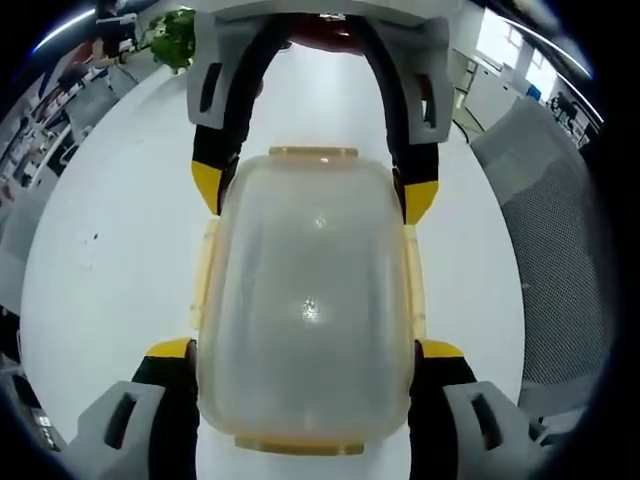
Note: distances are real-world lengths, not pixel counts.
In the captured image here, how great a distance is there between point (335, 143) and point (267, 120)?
0.114 m

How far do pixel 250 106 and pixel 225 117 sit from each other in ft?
0.055

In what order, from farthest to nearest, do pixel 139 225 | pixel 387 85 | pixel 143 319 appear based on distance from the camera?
pixel 139 225 → pixel 143 319 → pixel 387 85

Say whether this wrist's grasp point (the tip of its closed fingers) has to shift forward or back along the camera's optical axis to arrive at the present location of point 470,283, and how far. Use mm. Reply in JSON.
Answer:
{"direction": "forward", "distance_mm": 44}

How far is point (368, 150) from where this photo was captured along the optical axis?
0.787 ft

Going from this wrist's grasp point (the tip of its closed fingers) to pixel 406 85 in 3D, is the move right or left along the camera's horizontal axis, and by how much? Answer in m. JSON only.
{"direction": "right", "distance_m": 0.041}

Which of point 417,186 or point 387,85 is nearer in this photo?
point 387,85

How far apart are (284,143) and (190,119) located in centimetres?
17.5

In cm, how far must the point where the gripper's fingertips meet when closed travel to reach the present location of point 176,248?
16.0

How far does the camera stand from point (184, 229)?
0.647 feet

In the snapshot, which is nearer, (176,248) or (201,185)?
(201,185)

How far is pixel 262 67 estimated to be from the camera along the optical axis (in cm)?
7.6

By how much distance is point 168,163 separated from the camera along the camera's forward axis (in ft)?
0.805

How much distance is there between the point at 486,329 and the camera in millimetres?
146

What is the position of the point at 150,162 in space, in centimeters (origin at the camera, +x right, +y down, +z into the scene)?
(-26.6, -13.1, 25.2)

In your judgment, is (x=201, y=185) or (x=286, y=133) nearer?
(x=201, y=185)

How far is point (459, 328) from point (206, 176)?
237 millimetres

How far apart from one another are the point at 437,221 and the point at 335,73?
1.297ft

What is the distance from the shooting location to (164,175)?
0.770 ft

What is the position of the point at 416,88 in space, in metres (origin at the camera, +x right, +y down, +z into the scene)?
(0.044, -0.065, 0.064)

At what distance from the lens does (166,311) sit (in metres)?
0.161

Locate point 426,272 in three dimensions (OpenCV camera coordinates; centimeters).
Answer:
(10.4, 2.7, 17.5)

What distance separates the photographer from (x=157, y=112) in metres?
0.338

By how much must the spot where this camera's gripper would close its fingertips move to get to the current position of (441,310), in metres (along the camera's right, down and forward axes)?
(0.118, 0.010, 0.035)

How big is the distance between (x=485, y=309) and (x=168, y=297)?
31.7 cm

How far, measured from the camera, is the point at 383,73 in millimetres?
64

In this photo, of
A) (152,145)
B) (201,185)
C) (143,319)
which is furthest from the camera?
(152,145)
